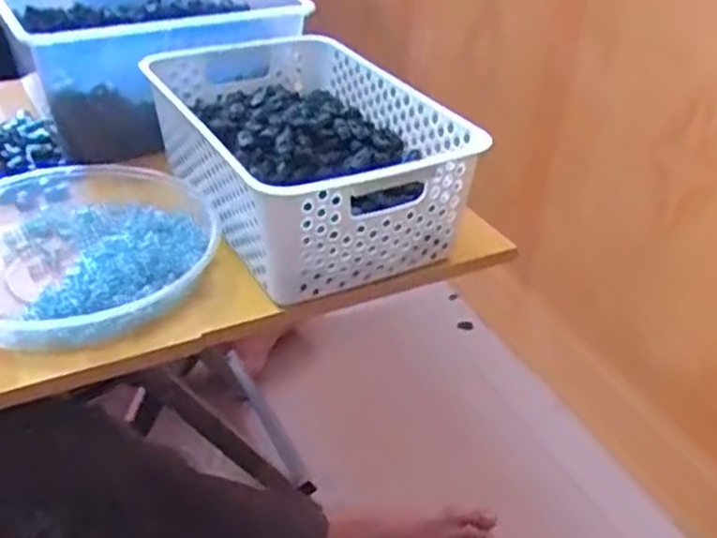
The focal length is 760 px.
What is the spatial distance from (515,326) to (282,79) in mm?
767

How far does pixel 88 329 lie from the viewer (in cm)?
52.5

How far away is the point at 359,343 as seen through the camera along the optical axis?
135.7 cm

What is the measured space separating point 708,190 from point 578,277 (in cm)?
41.0

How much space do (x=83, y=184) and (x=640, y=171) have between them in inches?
29.07

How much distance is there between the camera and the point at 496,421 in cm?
143.5

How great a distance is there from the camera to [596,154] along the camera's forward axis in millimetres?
1099

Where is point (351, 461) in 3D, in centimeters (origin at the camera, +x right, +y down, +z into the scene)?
(-1.2, 35.2, 138.3)

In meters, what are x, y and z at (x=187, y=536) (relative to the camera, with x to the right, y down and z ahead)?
(-0.170, 0.267, 0.754)

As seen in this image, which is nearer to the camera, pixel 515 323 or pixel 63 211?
pixel 63 211

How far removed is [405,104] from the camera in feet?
2.209

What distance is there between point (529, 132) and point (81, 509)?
83.2cm

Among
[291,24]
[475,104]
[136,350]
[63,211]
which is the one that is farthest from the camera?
[475,104]

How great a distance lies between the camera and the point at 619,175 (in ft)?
3.637

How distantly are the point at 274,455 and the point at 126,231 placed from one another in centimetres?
78.2

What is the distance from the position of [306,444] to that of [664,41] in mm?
872

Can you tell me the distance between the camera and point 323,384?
135.7 centimetres

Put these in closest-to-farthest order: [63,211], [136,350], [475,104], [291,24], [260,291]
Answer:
[136,350]
[260,291]
[63,211]
[291,24]
[475,104]

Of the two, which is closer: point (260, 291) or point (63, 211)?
point (260, 291)

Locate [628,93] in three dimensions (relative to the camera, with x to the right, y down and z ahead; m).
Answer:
(0.359, -0.234, 1.004)

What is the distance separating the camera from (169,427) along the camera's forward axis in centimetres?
88.1

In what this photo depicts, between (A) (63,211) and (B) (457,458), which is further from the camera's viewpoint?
(B) (457,458)

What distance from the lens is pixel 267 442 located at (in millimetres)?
1277
